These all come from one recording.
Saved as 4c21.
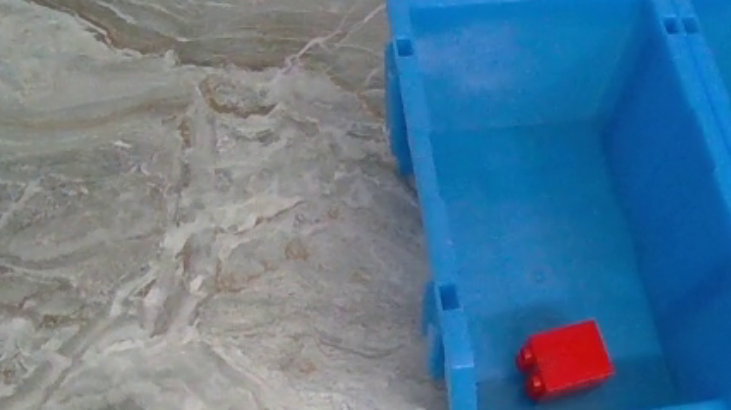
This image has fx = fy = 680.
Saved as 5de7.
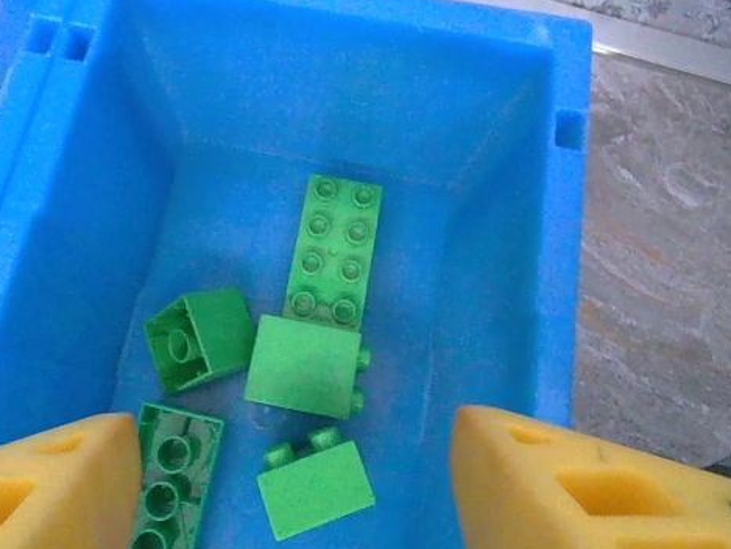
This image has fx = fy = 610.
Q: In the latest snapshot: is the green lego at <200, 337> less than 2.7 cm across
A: no
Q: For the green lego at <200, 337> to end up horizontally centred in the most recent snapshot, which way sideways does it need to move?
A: right
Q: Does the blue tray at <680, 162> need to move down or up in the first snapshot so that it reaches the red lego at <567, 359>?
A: down
